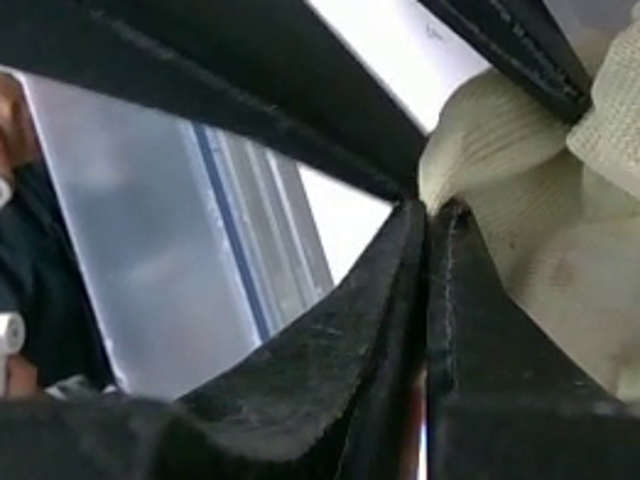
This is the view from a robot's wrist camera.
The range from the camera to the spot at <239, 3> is 145 mm.
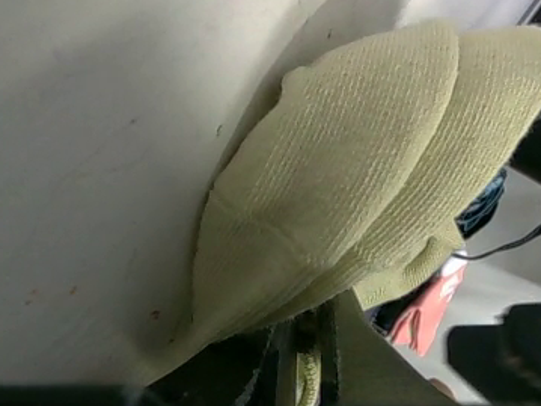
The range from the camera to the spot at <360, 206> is 80 mm.
